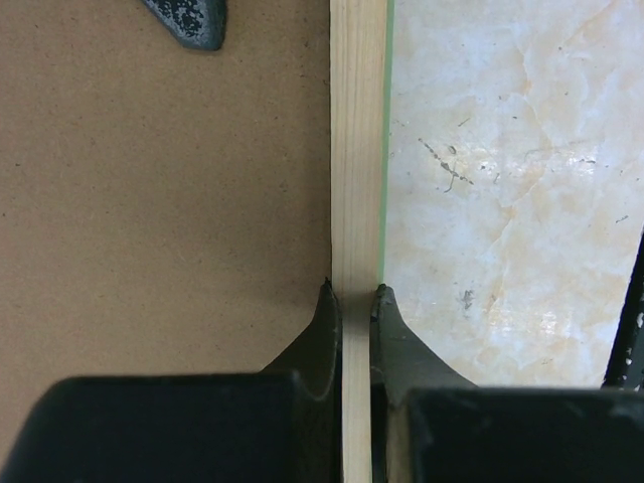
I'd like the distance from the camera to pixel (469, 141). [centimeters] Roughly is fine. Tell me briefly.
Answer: The range from the camera to pixel (469, 141) is 19 centimeters.
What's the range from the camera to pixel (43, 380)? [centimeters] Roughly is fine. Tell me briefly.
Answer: The distance between the lens and pixel (43, 380) is 23 centimeters.
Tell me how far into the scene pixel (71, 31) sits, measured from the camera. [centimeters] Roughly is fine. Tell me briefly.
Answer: Measured from the camera, pixel (71, 31) is 17 centimeters away.
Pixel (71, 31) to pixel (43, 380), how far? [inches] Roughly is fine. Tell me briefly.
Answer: The actual distance between pixel (71, 31) and pixel (43, 380) is close to 6 inches.
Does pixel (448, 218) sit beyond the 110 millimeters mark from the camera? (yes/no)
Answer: yes
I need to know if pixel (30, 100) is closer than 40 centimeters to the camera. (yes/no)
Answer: yes
